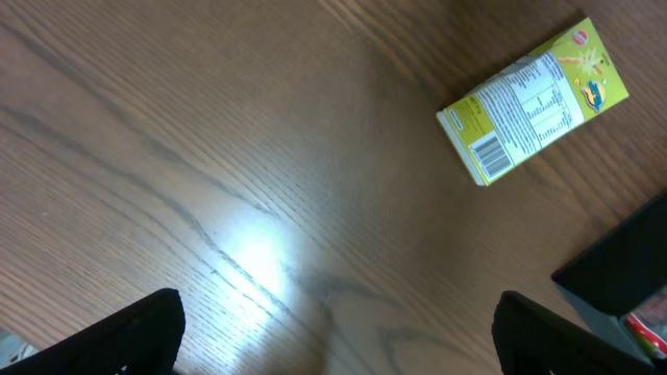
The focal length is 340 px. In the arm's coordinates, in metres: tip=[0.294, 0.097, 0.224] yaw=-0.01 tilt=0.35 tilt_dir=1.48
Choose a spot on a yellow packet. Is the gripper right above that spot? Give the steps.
Yellow packet: at (559, 86)
Going straight down, the gripper lands at: (327, 195)
Error right in the image ≈ 0.197 m
Error up in the image ≈ 0.101 m
Image right, in the arm's axes = (cos(yaw), sin(yaw)) = (cos(-0.01), sin(-0.01)) = (1.000, -0.010)
Image up, in the arm's axes = (-sin(yaw), cos(yaw)) = (0.010, 1.000)
Move = error right * image right + error up * image up = 0.197 * (1.000, -0.010) + 0.101 * (0.010, 1.000) = (0.198, 0.099) m
Target = tip + move = (0.294, 0.097) + (0.198, 0.099) = (0.492, 0.196) m
Distance to move = sqrt(0.198^2 + 0.099^2) = 0.221 m
Lined up (within 0.02 m)? 0.221 >= 0.02, so no
